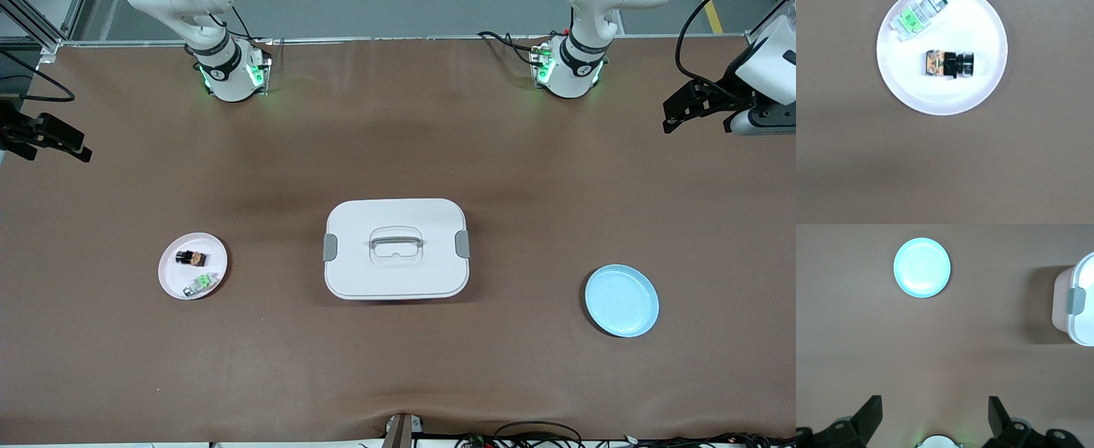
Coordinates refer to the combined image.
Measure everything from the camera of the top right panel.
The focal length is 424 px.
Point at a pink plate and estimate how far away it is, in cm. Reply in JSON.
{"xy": [953, 97], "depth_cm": 62.0}
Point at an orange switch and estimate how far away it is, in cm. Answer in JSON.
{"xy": [951, 65], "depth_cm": 60.0}
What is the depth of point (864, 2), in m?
0.61
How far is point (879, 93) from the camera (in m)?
0.62
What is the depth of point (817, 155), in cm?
64.1
